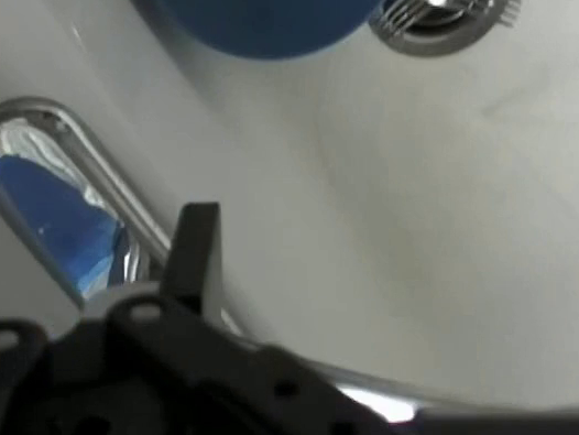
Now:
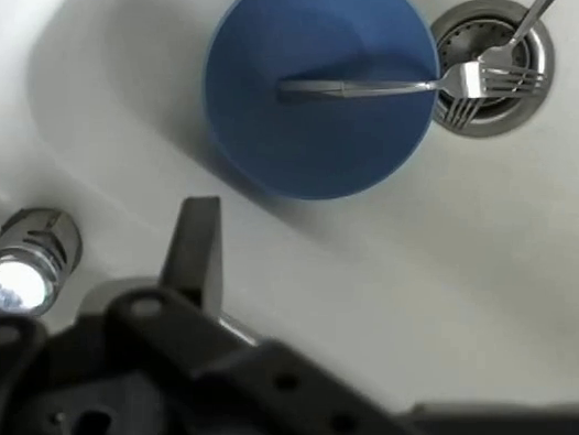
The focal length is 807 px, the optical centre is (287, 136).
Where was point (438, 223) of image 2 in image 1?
[328, 127]
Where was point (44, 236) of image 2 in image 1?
out of view
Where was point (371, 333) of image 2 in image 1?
[233, 214]
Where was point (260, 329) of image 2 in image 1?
[124, 167]
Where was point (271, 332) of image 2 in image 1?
[136, 174]
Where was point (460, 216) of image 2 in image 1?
[352, 128]
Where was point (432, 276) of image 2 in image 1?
[301, 180]
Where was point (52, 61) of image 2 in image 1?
out of view
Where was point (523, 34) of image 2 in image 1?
out of view
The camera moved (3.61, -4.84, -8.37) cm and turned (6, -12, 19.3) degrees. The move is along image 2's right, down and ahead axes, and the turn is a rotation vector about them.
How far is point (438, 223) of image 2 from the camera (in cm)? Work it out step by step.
Same point in image 1: (328, 127)
Lens distortion: small
Without the rotation = (328, 127) rotated by (-6, 12, -19.3) degrees = (508, 169)
Shift in x = 508 - 438 = 70 px
Pixels from centre = 508 - 287 = 221 px
Depth = (focal length * move right - pixels from centre * move ahead) / shift = (807 * 3.61 - 221 * (-8.37)) / 70 = (2913.27 - (-1849.77)) / 70 = 4763.04 / 70 = 68.0 cm
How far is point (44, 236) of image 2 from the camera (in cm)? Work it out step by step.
Same point in image 1: out of view, so can't triangulate
Estimated depth: about 42.3 cm
